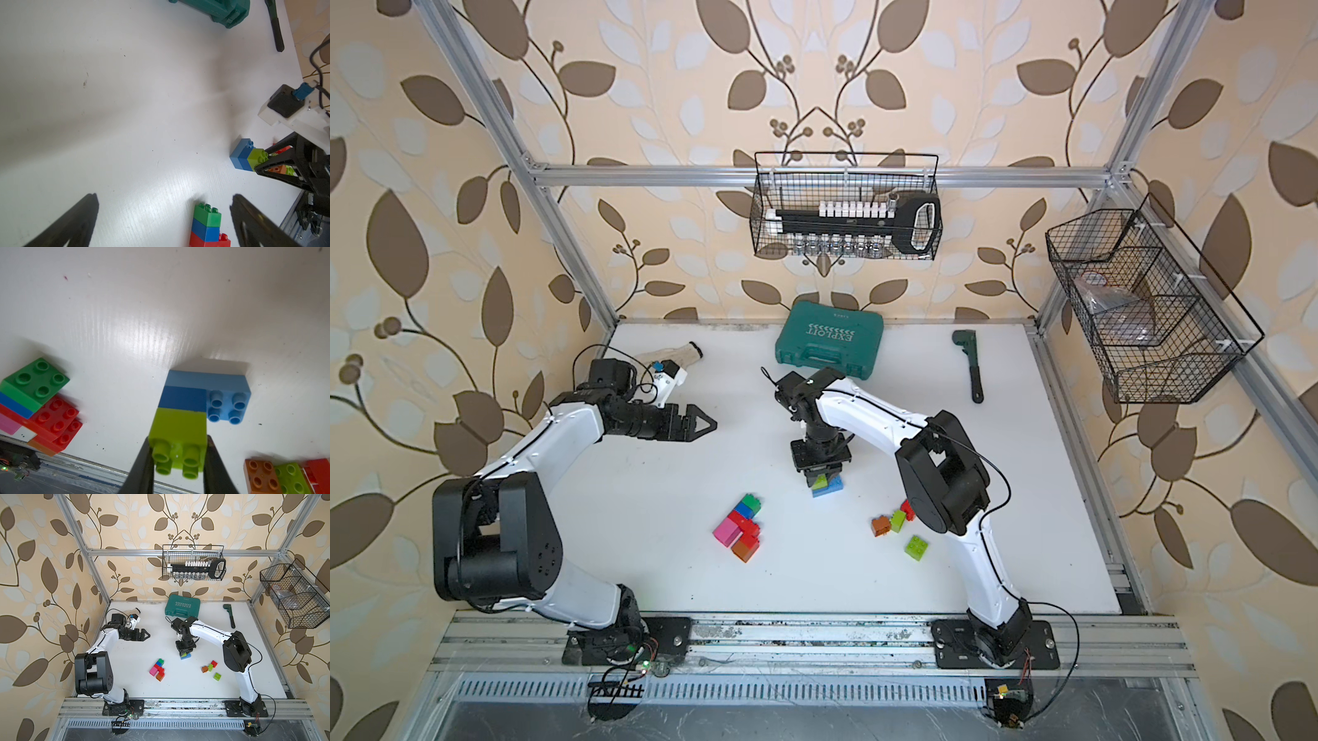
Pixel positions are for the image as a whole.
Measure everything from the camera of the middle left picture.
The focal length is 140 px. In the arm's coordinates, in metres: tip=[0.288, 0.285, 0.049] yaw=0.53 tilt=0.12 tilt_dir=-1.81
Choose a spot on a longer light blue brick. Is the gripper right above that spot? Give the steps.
Longer light blue brick: pixel (207, 378)
Spot straight below the gripper: (182, 395)
Offset right in the image ≈ 0.020 m
Offset up in the image ≈ 0.026 m
Image right, in the arm's axes = (cos(yaw), sin(yaw)) = (cos(0.53), sin(0.53)) = (0.863, 0.506)
Image up, in the arm's axes = (-sin(yaw), cos(yaw)) = (-0.506, 0.863)
Move = offset right * image right + offset up * image up = 0.020 * (0.863, 0.506) + 0.026 * (-0.506, 0.863) = (0.004, 0.033) m
Goal = tip + move = (0.288, 0.285) + (0.004, 0.033) = (0.292, 0.318) m
Distance to move = sqrt(0.004^2 + 0.033^2) = 0.033 m
Lined up (within 0.02 m)? 0.033 >= 0.02, so no
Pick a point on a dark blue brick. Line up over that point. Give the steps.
Dark blue brick: pixel (182, 398)
Spot straight below the gripper: (182, 395)
Offset right in the image ≈ 0.002 m
Offset up in the image ≈ 0.025 m (measured parallel to the ground, though from here the point appears below the landing spot)
Image right, in the arm's axes = (cos(yaw), sin(yaw)) = (cos(0.53), sin(0.53)) = (0.863, 0.506)
Image up, in the arm's axes = (-sin(yaw), cos(yaw)) = (-0.506, 0.863)
Move = offset right * image right + offset up * image up = 0.002 * (0.863, 0.506) + 0.025 * (-0.506, 0.863) = (-0.011, 0.023) m
Goal = tip + move = (0.288, 0.285) + (-0.011, 0.023) = (0.277, 0.308) m
Distance to move = sqrt((-0.011)^2 + 0.023^2) = 0.025 m
Lined up to begin with (within 0.02 m)? 0.025 >= 0.02, so no
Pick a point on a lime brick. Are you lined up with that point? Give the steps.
Lime brick: pixel (178, 426)
Spot straight below the gripper: (182, 395)
Offset right in the image ≈ 0.000 m
Offset up in the image ≈ 0.023 m (measured parallel to the ground, though from here the point appears below the landing spot)
Image right, in the arm's axes = (cos(yaw), sin(yaw)) = (cos(0.53), sin(0.53)) = (0.863, 0.506)
Image up, in the arm's axes = (-sin(yaw), cos(yaw)) = (-0.506, 0.863)
Move = offset right * image right + offset up * image up = 0.000 * (0.863, 0.506) + 0.023 * (-0.506, 0.863) = (-0.012, 0.020) m
Goal = tip + move = (0.288, 0.285) + (-0.012, 0.020) = (0.276, 0.305) m
Distance to move = sqrt((-0.012)^2 + 0.020^2) = 0.023 m
Lined up (within 0.02 m)? 0.023 >= 0.02, so no
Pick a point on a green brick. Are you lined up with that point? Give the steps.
Green brick: pixel (36, 381)
Spot straight below the gripper: (182, 395)
Offset right in the image ≈ -0.125 m
Offset up in the image ≈ 0.018 m
Image right, in the arm's axes = (cos(yaw), sin(yaw)) = (cos(0.53), sin(0.53)) = (0.863, 0.506)
Image up, in the arm's axes = (-sin(yaw), cos(yaw)) = (-0.506, 0.863)
Move = offset right * image right + offset up * image up = -0.125 * (0.863, 0.506) + 0.018 * (-0.506, 0.863) = (-0.117, -0.048) m
Goal = tip + move = (0.288, 0.285) + (-0.117, -0.048) = (0.171, 0.237) m
Distance to move = sqrt((-0.117)^2 + (-0.048)^2) = 0.126 m
Lined up (within 0.02 m)? 0.126 >= 0.02, so no
